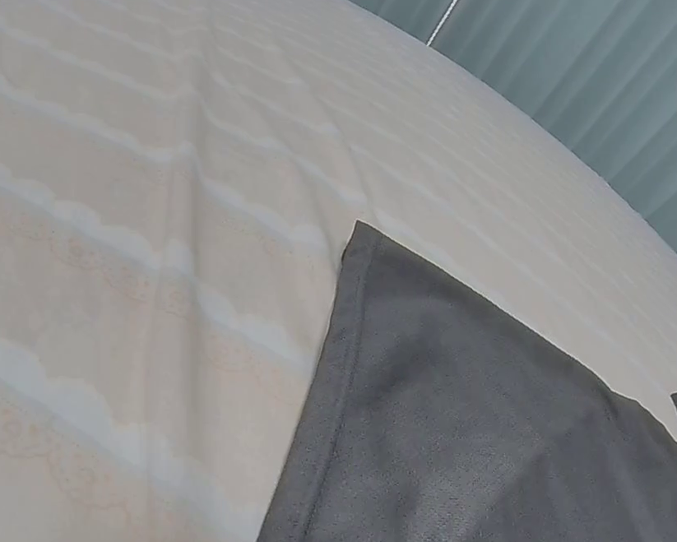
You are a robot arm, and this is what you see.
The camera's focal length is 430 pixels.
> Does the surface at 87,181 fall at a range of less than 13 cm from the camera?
No.
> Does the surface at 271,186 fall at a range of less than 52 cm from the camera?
Yes.
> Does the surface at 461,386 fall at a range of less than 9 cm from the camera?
No.
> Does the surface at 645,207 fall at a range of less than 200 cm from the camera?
Yes.
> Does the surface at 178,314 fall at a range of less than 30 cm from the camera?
Yes.
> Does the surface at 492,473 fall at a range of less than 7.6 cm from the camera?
No.
